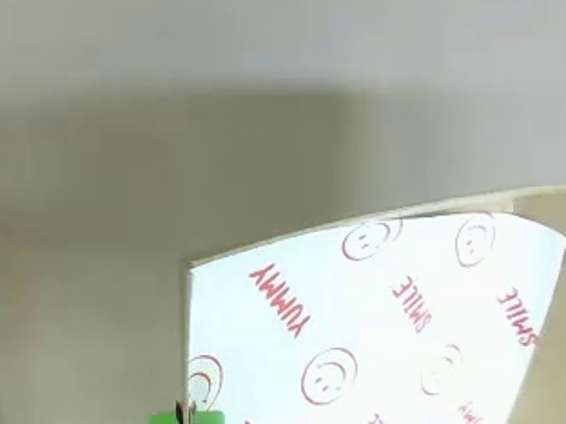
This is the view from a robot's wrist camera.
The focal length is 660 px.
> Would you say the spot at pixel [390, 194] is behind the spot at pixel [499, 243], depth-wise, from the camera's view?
Yes
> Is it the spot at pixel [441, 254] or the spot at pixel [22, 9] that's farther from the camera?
spot at pixel [22, 9]
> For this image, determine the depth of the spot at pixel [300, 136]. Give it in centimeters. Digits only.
26
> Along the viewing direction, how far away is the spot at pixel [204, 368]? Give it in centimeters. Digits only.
15
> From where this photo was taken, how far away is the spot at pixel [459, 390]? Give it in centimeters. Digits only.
18
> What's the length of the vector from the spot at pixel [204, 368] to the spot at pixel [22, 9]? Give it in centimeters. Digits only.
15
